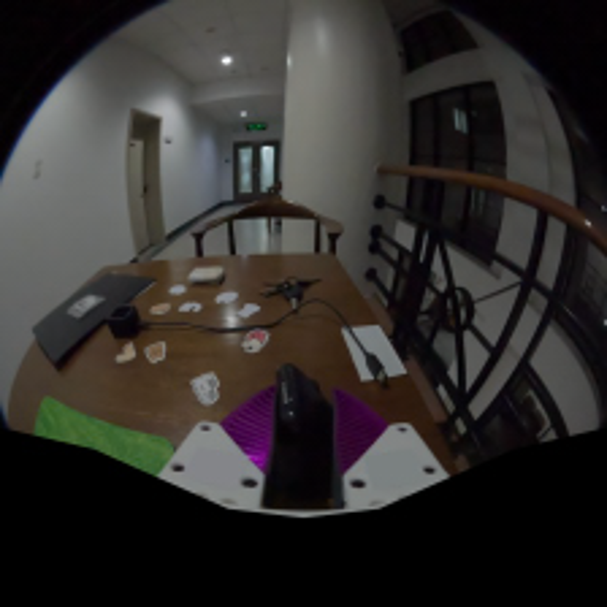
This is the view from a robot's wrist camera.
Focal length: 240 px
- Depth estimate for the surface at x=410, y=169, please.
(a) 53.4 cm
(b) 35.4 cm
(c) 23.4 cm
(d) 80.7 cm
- d
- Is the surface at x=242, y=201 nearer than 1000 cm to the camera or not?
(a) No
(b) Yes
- b
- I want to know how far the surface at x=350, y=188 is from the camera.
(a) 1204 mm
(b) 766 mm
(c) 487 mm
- a
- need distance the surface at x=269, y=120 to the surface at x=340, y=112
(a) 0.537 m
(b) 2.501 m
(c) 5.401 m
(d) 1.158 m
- c
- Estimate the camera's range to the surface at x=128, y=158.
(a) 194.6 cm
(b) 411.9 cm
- a
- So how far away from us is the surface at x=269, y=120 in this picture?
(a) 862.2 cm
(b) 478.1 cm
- b
